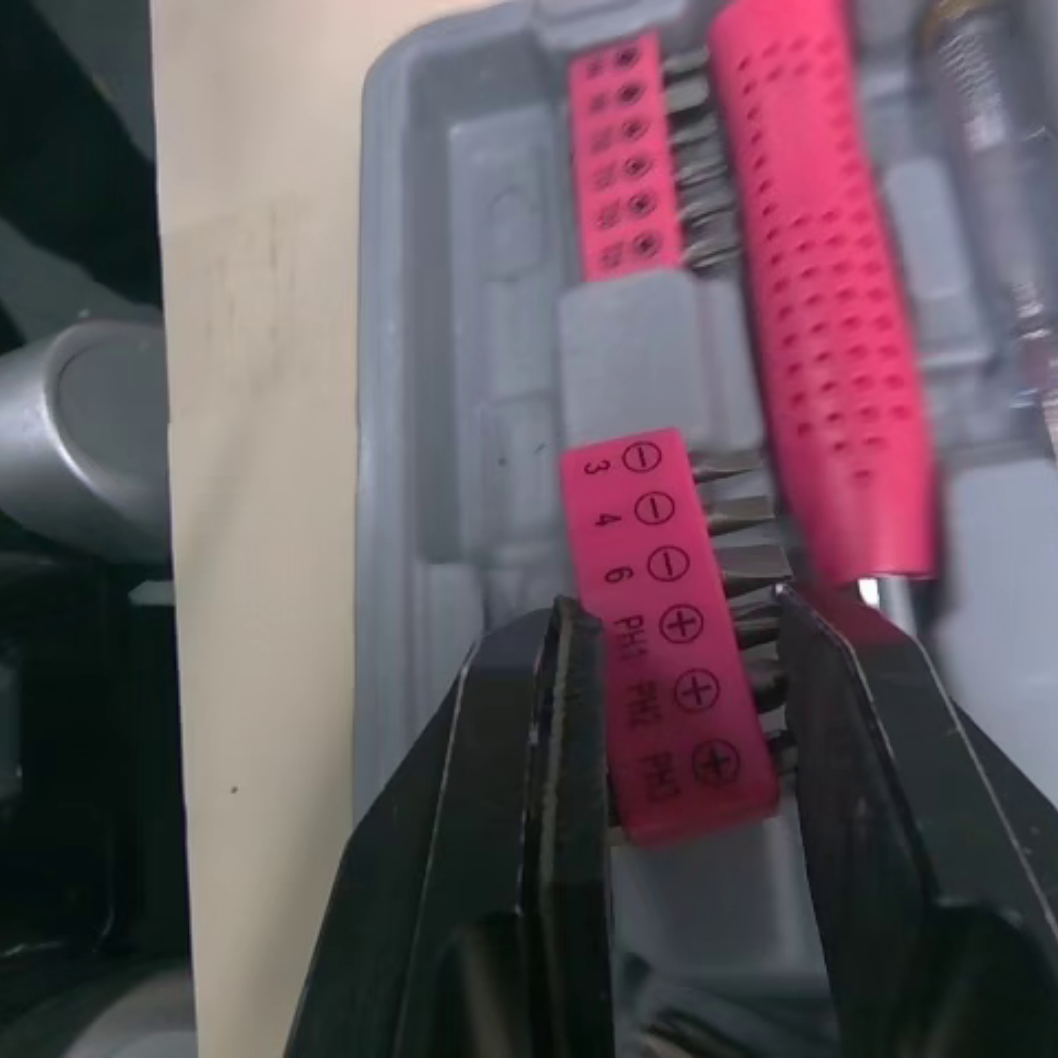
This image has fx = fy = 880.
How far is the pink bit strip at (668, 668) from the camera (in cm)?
11.0
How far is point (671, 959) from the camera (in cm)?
10.1
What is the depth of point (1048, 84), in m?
0.125
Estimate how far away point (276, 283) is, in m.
0.172
